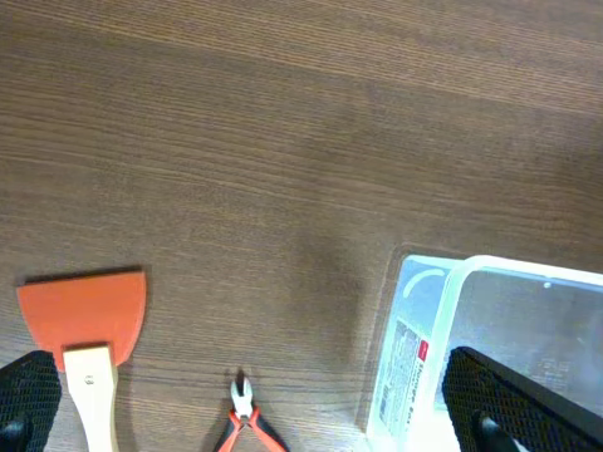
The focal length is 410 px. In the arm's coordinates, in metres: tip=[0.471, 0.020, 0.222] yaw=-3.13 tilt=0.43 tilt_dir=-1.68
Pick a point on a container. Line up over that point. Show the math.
Container: pixel (545, 315)
Where the gripper would land: (238, 260)
Offset right in the image ~ 0.261 m
Offset up in the image ~ -0.047 m
Image right, in the arm's axes = (cos(yaw), sin(yaw)) = (cos(-3.13), sin(-3.13)) = (-1.000, -0.012)
Image up, in the arm's axes = (-sin(yaw), cos(yaw)) = (0.012, -1.000)
Move = offset right * image right + offset up * image up = 0.261 * (-1.000, -0.012) + (-0.047) * (0.012, -1.000) = (-0.262, 0.044) m
Target = tip + move = (0.471, 0.020) + (-0.262, 0.044) = (0.209, 0.064) m
Distance to move = sqrt((-0.262)**2 + 0.044**2) = 0.266 m
Lined up to begin with (within 0.02 m)? 0.266 >= 0.02, so no
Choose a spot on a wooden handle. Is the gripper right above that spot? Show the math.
Wooden handle: pixel (91, 371)
Where the gripper would land: (238, 260)
Offset right in the image ~ -0.112 m
Offset up in the image ~ -0.083 m
Image right, in the arm's axes = (cos(yaw), sin(yaw)) = (cos(-3.13), sin(-3.13)) = (-1.000, -0.012)
Image up, in the arm's axes = (-sin(yaw), cos(yaw)) = (0.012, -1.000)
Move = offset right * image right + offset up * image up = -0.112 * (-1.000, -0.012) + (-0.083) * (0.012, -1.000) = (0.111, 0.084) m
Target = tip + move = (0.471, 0.020) + (0.111, 0.084) = (0.582, 0.104) m
Distance to move = sqrt(0.111**2 + 0.084**2) = 0.139 m
Lined up (within 0.02 m)? 0.139 >= 0.02, so no
